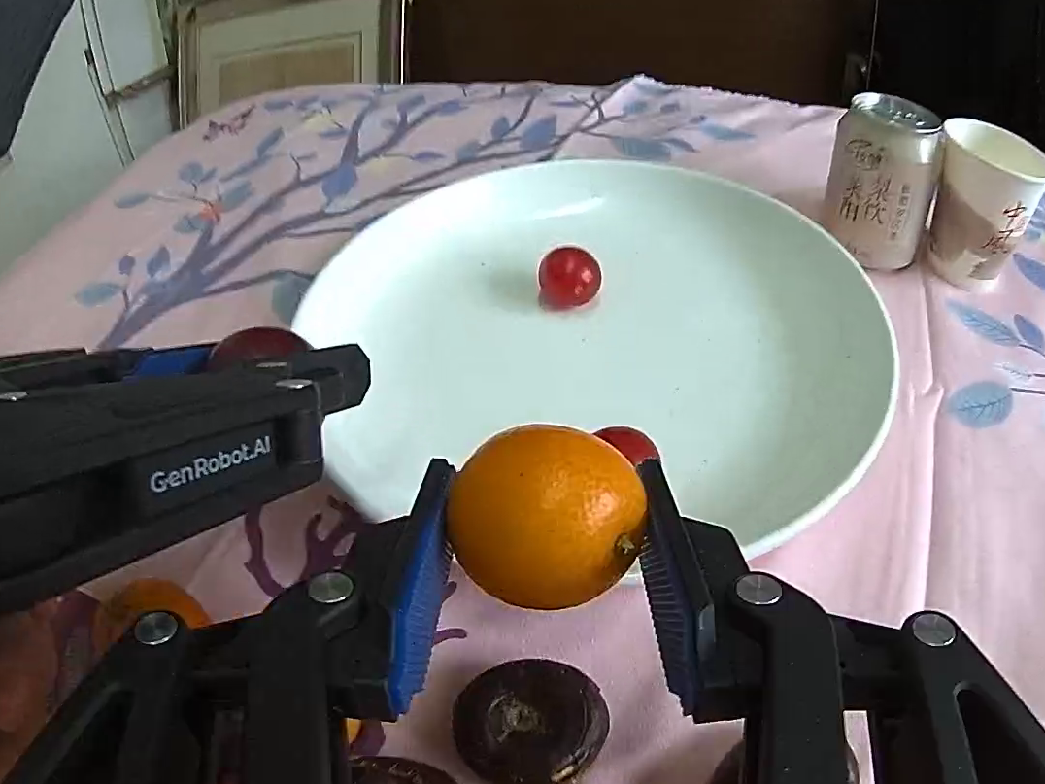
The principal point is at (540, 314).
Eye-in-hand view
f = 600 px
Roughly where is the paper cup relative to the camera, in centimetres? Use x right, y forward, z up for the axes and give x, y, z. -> 22.7, 23.5, 7.7
